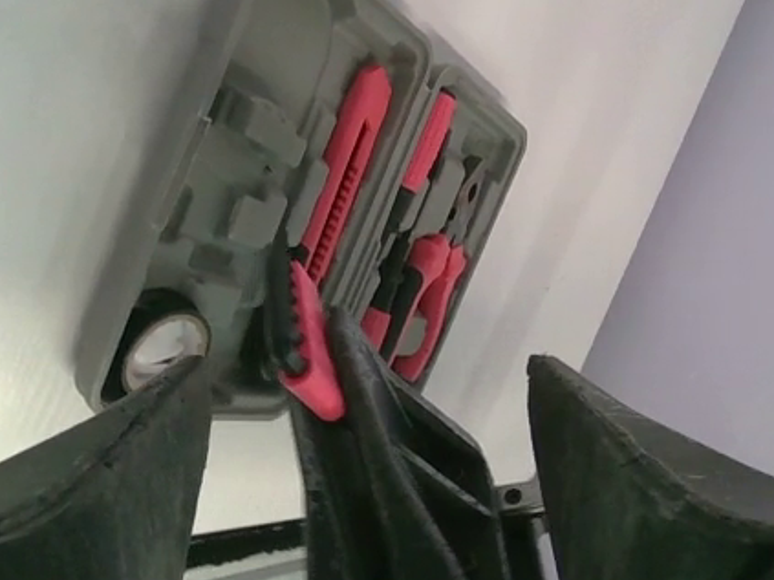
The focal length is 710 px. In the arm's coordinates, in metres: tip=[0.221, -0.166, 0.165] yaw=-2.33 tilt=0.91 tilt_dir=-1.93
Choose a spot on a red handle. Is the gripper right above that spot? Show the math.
Red handle: pixel (436, 299)
Where the gripper would land: (291, 334)
Gap right in the image ≈ 0.217 m
Gap up in the image ≈ -0.147 m, ignoring height (the point only appears above the landing spot because of the viewpoint)
Image right, in the arm's axes = (cos(yaw), sin(yaw)) = (cos(-2.33), sin(-2.33)) = (-0.688, -0.725)
Image up, in the arm's axes = (-sin(yaw), cos(yaw)) = (0.725, -0.688)
Move = gap right × image right + gap up × image up = 0.217 × (-0.688, -0.725) + (-0.147) × (0.725, -0.688) = (-0.256, -0.056) m
Target = tip + move = (0.221, -0.166) + (-0.256, -0.056) = (-0.035, -0.222) m
Length of the move = √((-0.256)² + (-0.056)²) = 0.262 m
Lined up (within 0.02 m)? 0.262 ≥ 0.02, so no
